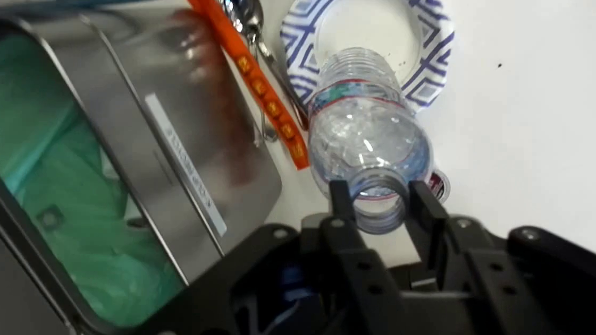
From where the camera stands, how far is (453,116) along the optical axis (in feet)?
1.27

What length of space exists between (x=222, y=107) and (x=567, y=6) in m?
0.32

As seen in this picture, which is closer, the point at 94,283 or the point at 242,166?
the point at 94,283

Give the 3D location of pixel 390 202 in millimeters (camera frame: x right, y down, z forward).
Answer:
(42, 16, 176)

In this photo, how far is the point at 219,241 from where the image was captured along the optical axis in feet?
0.99

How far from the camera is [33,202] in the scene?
295 millimetres

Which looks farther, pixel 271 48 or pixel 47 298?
pixel 271 48

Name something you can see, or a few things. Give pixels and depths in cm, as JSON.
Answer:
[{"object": "orange packet", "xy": [260, 87], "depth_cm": 40.2}]

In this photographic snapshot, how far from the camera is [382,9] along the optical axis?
1.179 feet

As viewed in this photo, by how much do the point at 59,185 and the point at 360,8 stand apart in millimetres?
300

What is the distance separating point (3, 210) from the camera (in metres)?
0.27

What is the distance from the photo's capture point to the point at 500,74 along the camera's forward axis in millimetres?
364

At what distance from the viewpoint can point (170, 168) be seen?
0.897ft

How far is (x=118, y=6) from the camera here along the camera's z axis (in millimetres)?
317

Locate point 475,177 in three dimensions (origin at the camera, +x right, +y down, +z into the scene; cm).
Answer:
(18.6, 1.1, 40.6)

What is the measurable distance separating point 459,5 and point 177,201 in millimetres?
296

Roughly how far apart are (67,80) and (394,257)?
380mm

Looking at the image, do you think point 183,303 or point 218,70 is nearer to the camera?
point 183,303
